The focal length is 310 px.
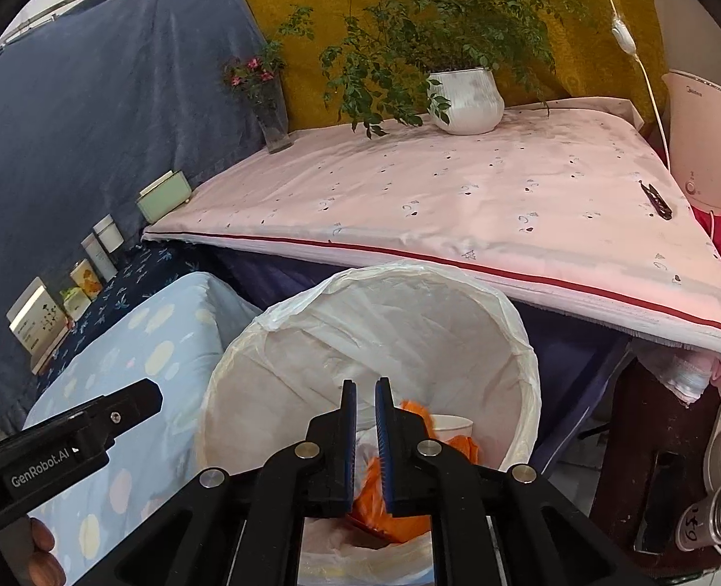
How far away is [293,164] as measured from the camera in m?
0.71

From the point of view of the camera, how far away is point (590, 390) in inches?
15.20

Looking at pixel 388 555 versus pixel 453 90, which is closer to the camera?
pixel 388 555

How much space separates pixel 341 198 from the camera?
0.40 m

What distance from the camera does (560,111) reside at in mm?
531

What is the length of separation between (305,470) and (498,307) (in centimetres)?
16.8

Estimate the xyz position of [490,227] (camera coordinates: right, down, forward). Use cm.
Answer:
(11.5, -5.9, 25.2)

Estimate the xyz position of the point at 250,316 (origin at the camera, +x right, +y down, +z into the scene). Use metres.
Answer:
(-0.196, 0.041, 0.525)

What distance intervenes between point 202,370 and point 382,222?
23.9 cm

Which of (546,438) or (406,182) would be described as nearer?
(406,182)

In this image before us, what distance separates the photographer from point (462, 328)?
0.25 m

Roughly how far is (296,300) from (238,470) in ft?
0.52

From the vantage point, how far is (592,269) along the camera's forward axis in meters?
0.18

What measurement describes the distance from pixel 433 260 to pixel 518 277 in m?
0.08

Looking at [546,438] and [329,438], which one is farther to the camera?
[546,438]

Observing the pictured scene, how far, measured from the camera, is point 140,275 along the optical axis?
2.362 ft

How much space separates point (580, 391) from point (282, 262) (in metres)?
0.69

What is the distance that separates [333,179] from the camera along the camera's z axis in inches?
19.62

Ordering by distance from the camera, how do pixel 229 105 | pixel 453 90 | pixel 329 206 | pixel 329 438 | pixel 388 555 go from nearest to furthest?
pixel 329 438
pixel 388 555
pixel 329 206
pixel 453 90
pixel 229 105

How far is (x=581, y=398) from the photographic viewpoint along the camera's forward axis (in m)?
0.41

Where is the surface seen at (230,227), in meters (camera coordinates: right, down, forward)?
(-0.212, -0.110, 0.466)

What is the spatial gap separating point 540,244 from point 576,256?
3.2 cm

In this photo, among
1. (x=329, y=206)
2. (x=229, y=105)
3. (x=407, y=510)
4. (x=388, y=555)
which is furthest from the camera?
(x=229, y=105)
